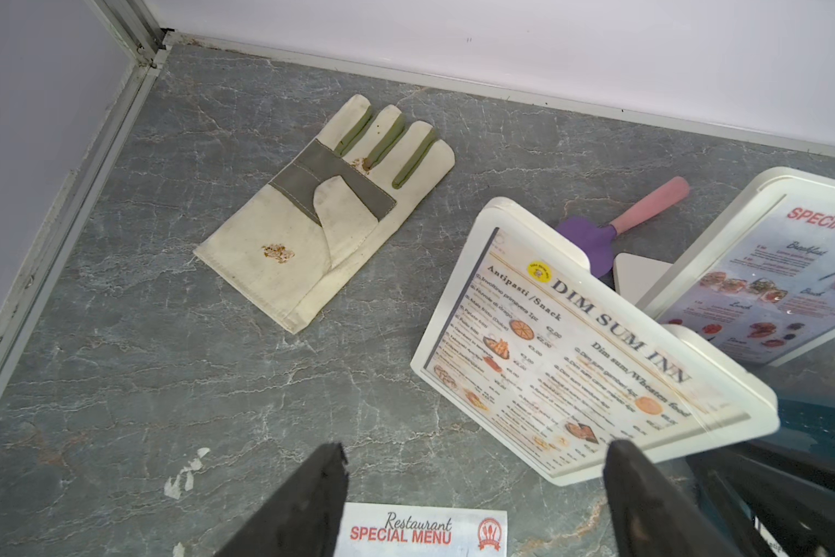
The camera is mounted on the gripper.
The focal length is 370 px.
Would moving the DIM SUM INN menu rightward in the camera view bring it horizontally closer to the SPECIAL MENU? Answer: yes
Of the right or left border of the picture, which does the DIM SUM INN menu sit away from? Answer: left
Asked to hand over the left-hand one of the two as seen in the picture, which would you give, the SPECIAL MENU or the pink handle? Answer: the pink handle
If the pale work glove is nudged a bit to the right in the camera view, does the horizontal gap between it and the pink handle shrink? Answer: yes
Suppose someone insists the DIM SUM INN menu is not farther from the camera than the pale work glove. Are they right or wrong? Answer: right
